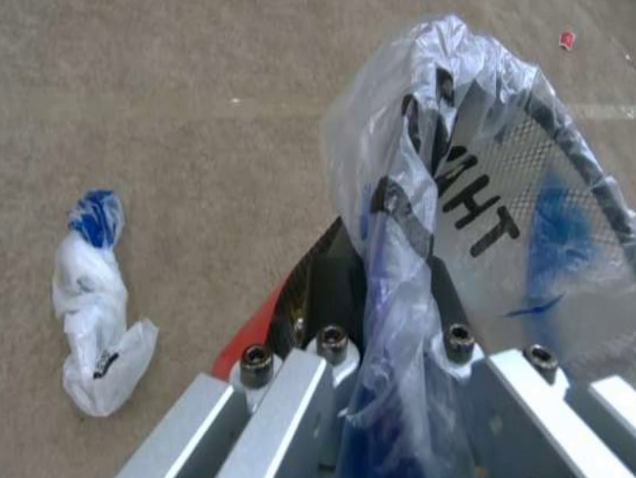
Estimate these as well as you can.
1. Assess if the point at x=113, y=273 is at a larger distance from the camera than the point at x=253, y=69. Format: JSON
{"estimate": false}
2. how far is it the point at x=69, y=337 to the point at x=137, y=322
In cm, please. Format: JSON
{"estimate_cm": 5.5}
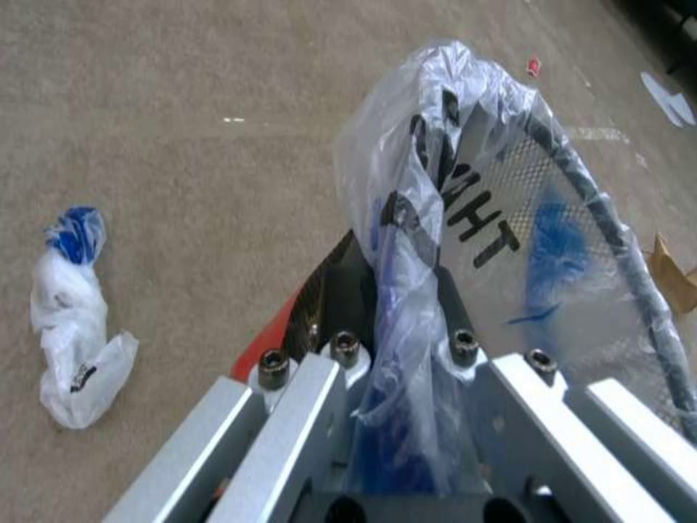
3. Assess if the point at x=653, y=308 is at a larger distance from the camera than the point at x=621, y=80. Format: JSON
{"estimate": false}
4. how far is it the point at x=114, y=354 to the point at x=621, y=80
In cm, please. Format: JSON
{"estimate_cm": 188.6}
